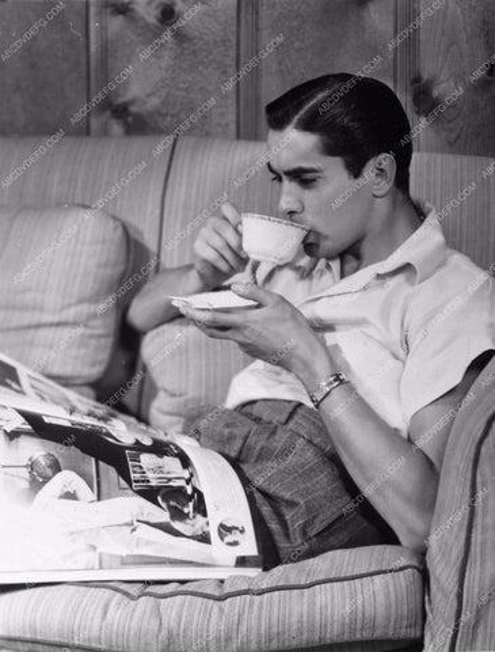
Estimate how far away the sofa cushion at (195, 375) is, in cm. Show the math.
Endpoints: (179, 319), (179, 431)
True size ≈ 18.2 cm
Size in pixels = 431 - 319 = 112 px
Focal length ≈ 1750 px
Depth = focal length · true size / size in pixels = 1750 · 18.2 / 112 = 284.4 cm
